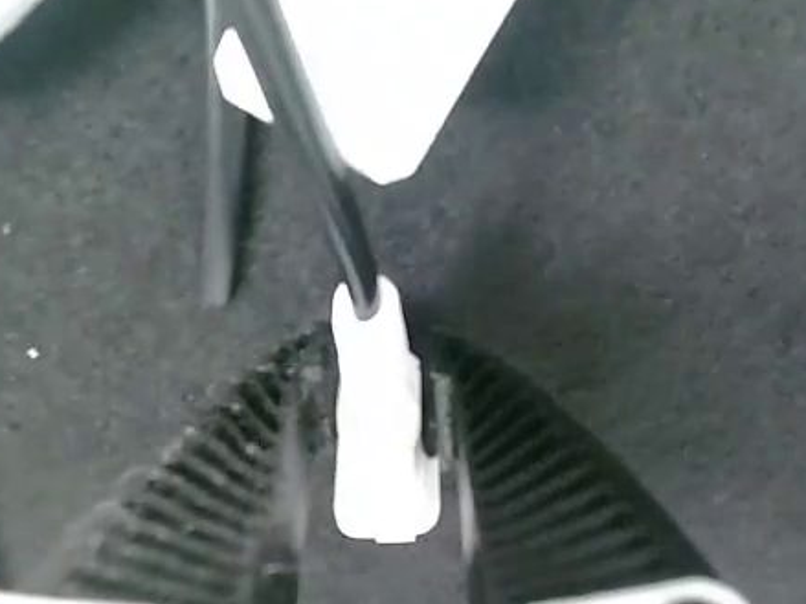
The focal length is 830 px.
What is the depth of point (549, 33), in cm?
9.8
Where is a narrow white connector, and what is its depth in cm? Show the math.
Location: (384, 474)
Edges: (385, 278), (387, 542)
Size in pixels = √((387 - 385)² + (542 - 278)²) = 264 px
Actual size ≈ 4.0 cm
Depth = focal length × actual size / size in pixels = 830 × 4.0 / 264 = 12.6 cm
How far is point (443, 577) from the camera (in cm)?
14.5
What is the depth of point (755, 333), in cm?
11.6
